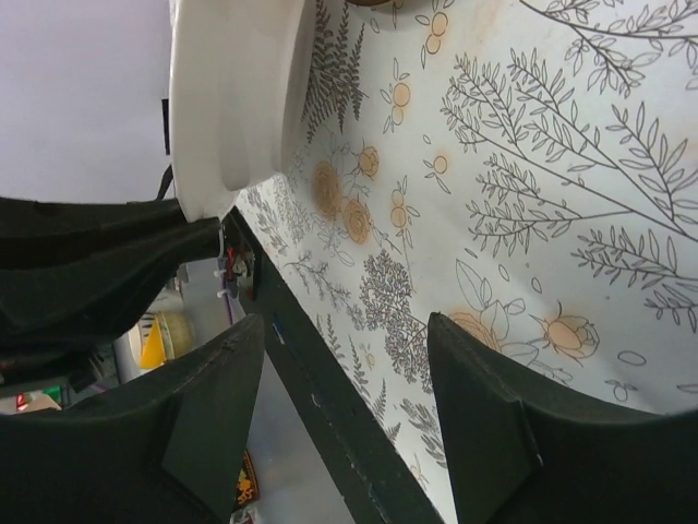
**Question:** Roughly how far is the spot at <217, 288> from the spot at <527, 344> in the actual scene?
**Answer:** approx. 517 mm

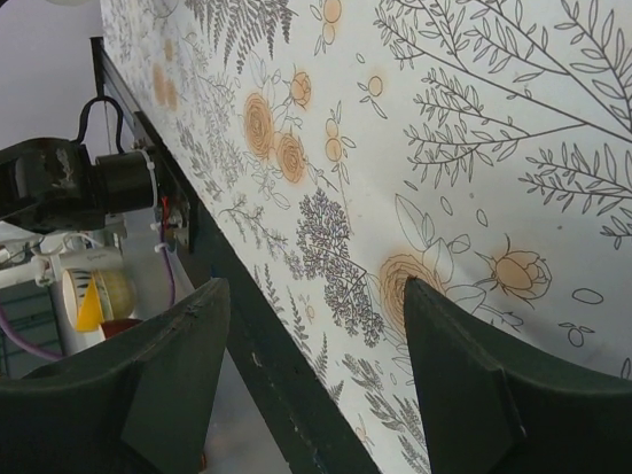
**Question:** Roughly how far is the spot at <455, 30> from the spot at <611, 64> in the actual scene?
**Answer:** approx. 51 mm

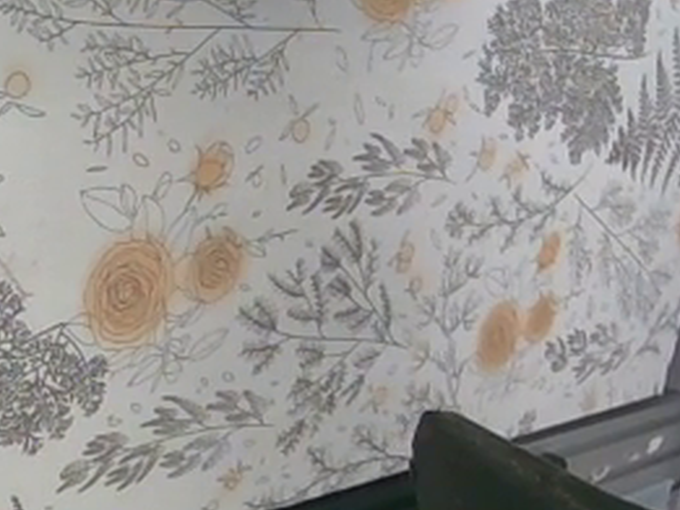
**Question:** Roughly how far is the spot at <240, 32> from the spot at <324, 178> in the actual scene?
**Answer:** approx. 78 mm

